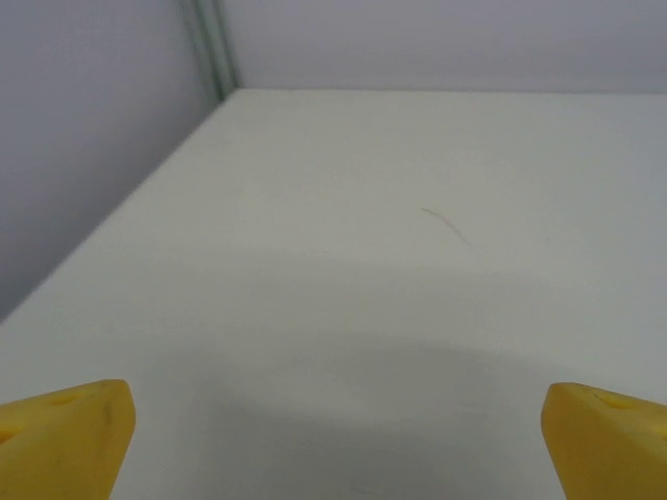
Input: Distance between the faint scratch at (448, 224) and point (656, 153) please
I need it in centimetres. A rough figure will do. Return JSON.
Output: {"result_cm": 17}
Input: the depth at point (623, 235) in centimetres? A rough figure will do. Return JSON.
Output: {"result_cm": 24}
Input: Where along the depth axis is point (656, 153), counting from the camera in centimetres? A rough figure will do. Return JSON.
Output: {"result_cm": 29}
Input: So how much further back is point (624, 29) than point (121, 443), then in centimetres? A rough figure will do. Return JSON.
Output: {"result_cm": 28}
